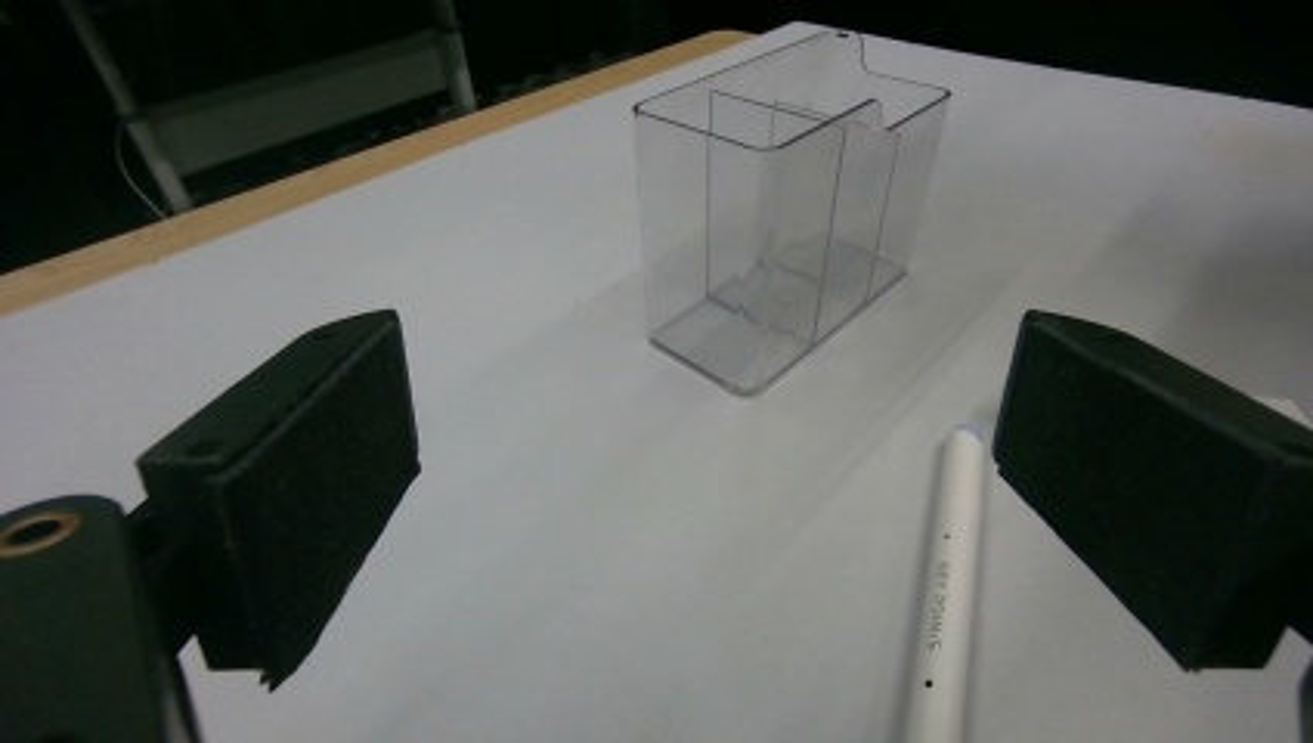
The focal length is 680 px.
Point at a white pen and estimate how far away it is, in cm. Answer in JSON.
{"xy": [942, 654], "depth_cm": 17.5}
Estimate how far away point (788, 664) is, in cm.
18.6
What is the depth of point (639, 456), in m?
0.247
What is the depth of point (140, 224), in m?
1.511
